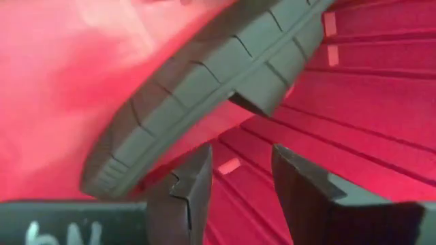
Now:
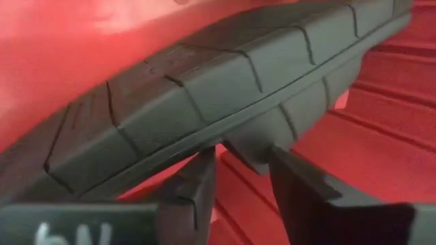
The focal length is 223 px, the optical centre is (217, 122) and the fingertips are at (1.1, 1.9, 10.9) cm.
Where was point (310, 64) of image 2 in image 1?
[280, 31]
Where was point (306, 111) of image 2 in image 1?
[287, 64]
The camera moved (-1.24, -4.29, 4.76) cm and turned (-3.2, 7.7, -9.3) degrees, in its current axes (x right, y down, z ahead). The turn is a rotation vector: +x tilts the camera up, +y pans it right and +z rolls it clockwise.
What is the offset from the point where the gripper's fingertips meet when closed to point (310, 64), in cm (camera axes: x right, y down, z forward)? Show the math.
Same point in image 1: (280, 31)
Lens distortion: small
Corrected for the turn = (280, 31) rotated by (3.2, -7.7, 9.3) degrees = (264, 28)
Shift in x = 264 - 310 = -46 px
Pixels from centre = 264 - 217 = 47 px
Depth = (focal length · move right - pixels from centre · move ahead) / shift = (223 · (-1.24) - 47 · 4.76) / (-46) = (-276.52 - 223.72) / (-46) = -500.24 / (-46) = 10.9 cm
Right of the camera = (x - centre x) · depth / focal length = (310 - 217) · 10.9 / 223 = 4.5 cm
Down from the camera = (y - centre y) · depth / focal length = (64 - 122) · 10.9 / 223 = -2.8 cm
From the fingertips = (right, down, depth) - fingertips = (4.5, -2.8, 10.9) - (1.1, 1.9, 10.9) = (3.4, -4.7, 0.0) cm
Between the fingers? no
